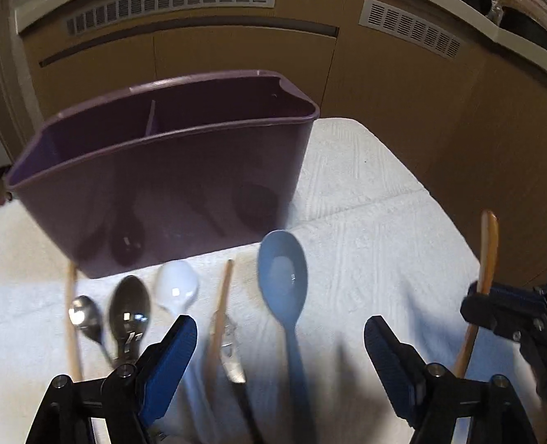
Prompt: Please report the distance between the lens and point (275, 301). No need to be exact. Write numbers in words.
Response: six inches

Prompt: What distance separates point (74, 173) from the camera? No need to be exact. Write numbers in words.
Response: four inches

Prompt: Am I right that point (210, 313) is closer to the camera than point (469, 124), or not?
Response: yes

Prompt: In terms of distance to the camera, which is greater: point (347, 213) or point (420, 102)?
Response: point (420, 102)

Prompt: What is the depth value of point (480, 338)? No need to be exact. Write numbers in words.
Response: six inches

Prompt: Estimate the real-world distance between point (275, 301) and point (469, 124). No need to be exact. Write numbers in words.
Response: twenty-nine inches

